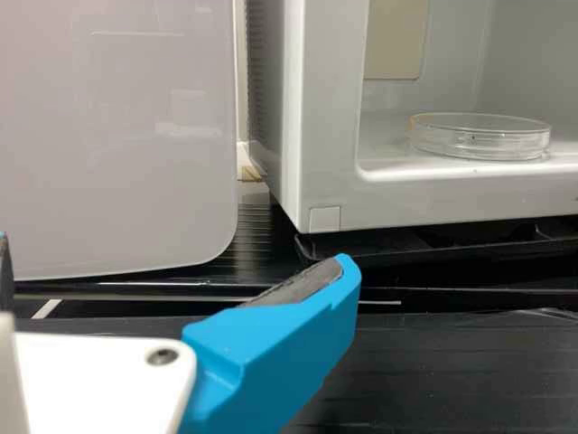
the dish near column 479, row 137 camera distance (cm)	28
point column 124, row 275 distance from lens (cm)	27
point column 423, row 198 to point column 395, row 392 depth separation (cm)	7
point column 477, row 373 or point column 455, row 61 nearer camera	point column 477, row 373
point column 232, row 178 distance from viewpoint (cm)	26
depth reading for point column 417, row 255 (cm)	26
